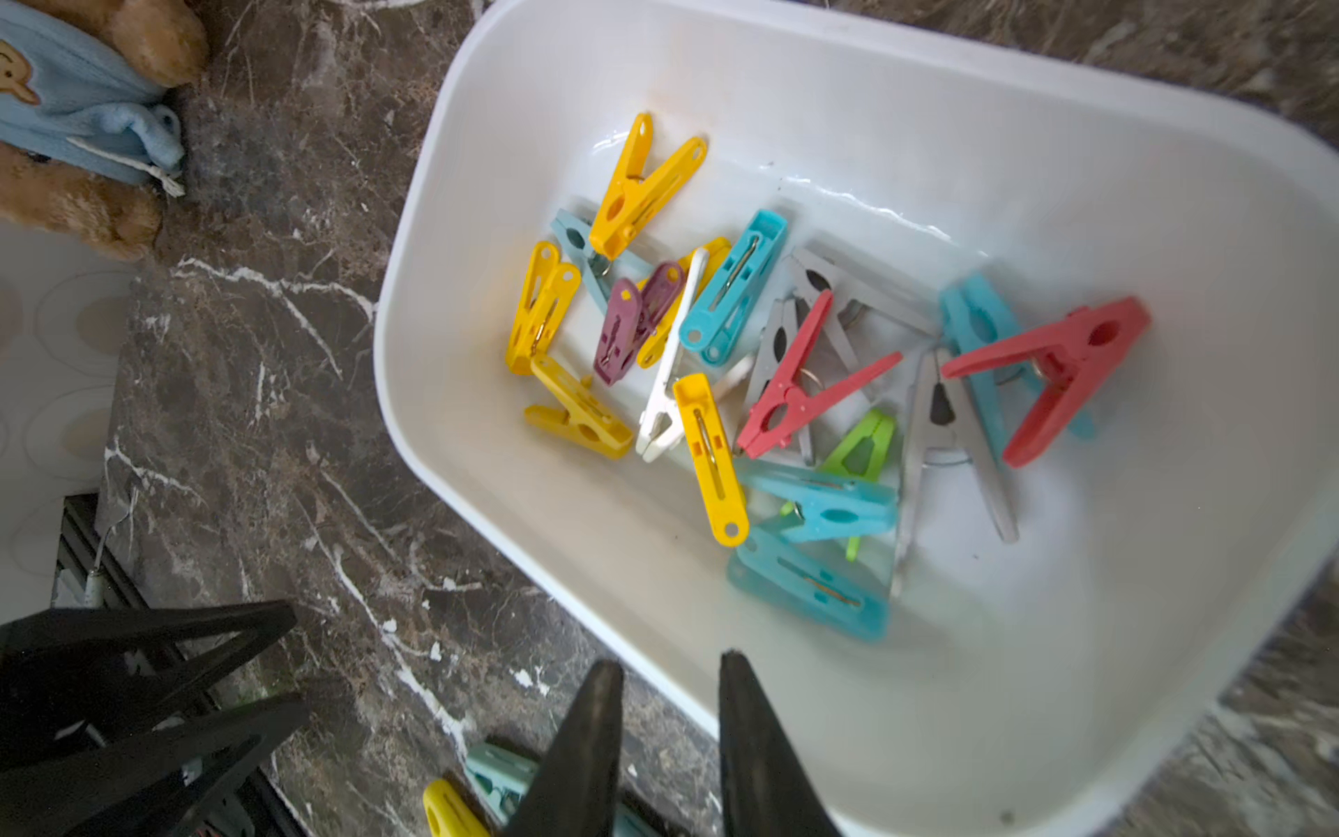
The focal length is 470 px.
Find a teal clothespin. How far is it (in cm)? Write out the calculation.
Pixel: (830, 591)
Edge pixels: (741, 545), (887, 612)
Size in pixels = √((887 - 741)² + (612 - 545)²) = 161 px
True size ≈ 5.4 cm
Depth = focal length · true size / size in pixels = 470 · 5.4 / 161 = 15.8 cm
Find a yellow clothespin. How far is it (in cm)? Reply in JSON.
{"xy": [704, 431], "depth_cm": 16.2}
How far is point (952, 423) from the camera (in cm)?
14.6
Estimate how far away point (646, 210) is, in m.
0.186
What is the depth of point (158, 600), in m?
0.407
